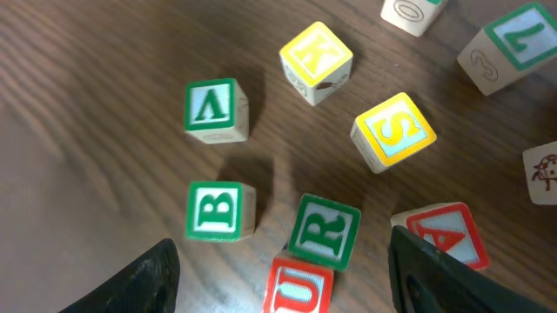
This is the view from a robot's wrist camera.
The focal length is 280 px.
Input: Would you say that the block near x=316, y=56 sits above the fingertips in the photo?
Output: yes
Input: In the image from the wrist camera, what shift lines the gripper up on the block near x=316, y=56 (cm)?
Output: 2.2 to the right, 5.6 up
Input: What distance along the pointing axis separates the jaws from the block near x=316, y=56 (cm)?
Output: 9.2
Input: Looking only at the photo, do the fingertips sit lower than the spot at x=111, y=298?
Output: no
